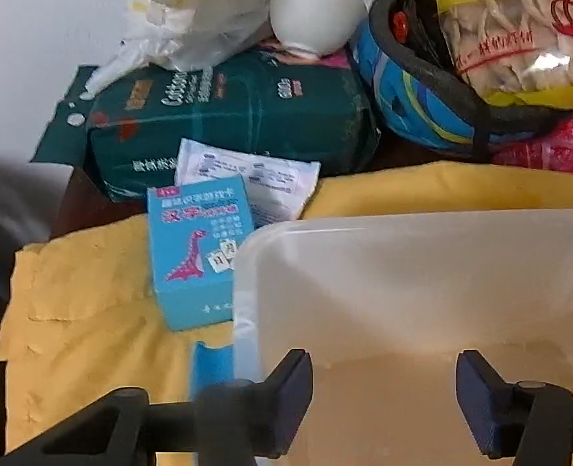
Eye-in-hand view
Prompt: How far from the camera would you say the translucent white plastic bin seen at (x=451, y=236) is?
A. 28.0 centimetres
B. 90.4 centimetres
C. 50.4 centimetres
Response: A

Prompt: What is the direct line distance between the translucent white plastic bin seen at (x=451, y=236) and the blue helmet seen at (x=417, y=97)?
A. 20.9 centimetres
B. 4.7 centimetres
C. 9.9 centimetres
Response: A

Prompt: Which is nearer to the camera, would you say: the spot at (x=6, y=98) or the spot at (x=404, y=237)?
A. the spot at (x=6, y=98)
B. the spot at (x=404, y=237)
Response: B

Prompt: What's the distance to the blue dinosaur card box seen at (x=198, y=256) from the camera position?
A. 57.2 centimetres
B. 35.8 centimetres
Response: B

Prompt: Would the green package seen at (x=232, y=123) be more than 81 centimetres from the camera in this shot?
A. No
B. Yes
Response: A

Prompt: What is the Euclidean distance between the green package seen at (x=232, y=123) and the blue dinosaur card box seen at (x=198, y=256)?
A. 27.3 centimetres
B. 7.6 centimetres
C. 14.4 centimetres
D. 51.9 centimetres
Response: C

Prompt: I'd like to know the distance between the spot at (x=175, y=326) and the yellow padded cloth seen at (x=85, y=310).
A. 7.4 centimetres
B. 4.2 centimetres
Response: A

